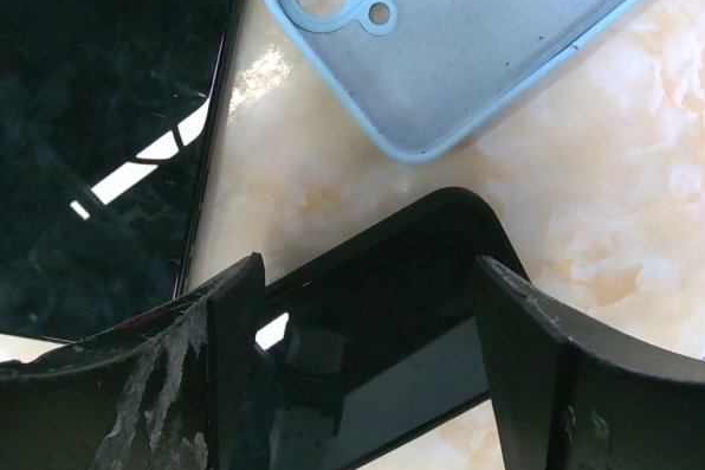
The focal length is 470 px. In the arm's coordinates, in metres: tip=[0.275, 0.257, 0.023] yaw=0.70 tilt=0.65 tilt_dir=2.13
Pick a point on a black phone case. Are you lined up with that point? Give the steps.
Black phone case: pixel (401, 274)
Going straight down, the gripper lands at: (365, 262)
Error right in the picture ≈ 0.013 m
Error up in the picture ≈ -0.005 m
Picture right, in the arm's axes = (cos(yaw), sin(yaw)) = (cos(0.70), sin(0.70)) = (0.765, 0.644)
Picture up, in the arm's axes = (-sin(yaw), cos(yaw)) = (-0.644, 0.765)
Move = error right · picture right + error up · picture up = 0.013 · (0.765, 0.644) + (-0.005) · (-0.644, 0.765) = (0.013, 0.005) m
Goal = tip + move = (0.275, 0.257) + (0.013, 0.005) = (0.288, 0.262) m
Distance to move = √(0.013² + 0.005²) = 0.014 m
Lined up (within 0.02 m)? 0.014 < 0.02, so yes
